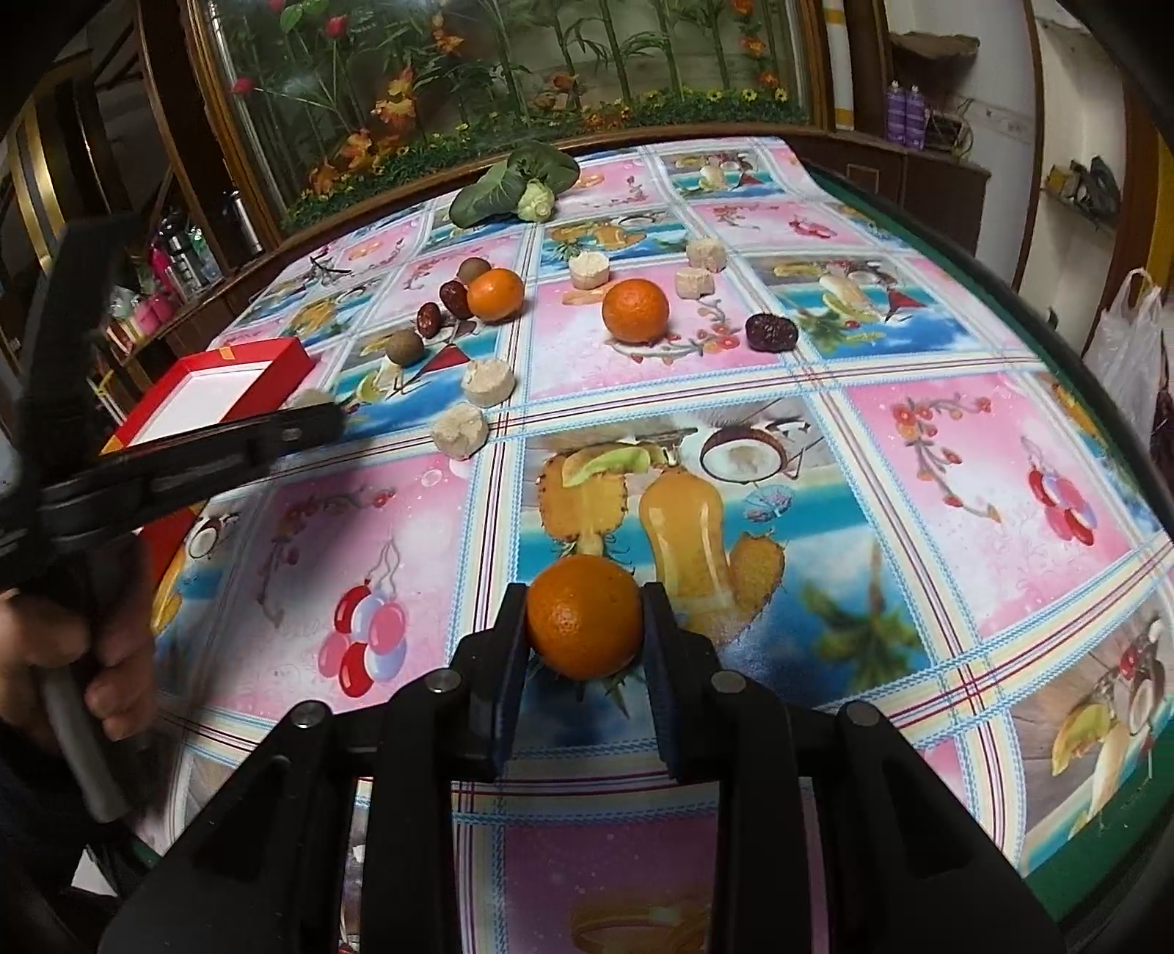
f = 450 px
If this photo were flipped vertically, which side would the dark date be on, right or left?
(a) left (b) right
b
Reading the image line by line, starting at the top like a page of text, which of the orange near (585, 619) or the dark date comes later?
(a) the orange (b) the dark date
a
Counting objects from the left edge of the photo, would the orange near (585, 619) be counted before the dark date?
(a) yes (b) no
a
Suppose the gripper picks items starting from the bottom of the frame and working up. Which of the dark date or the orange near (585, 619) does it pick first?
(a) the orange (b) the dark date
a
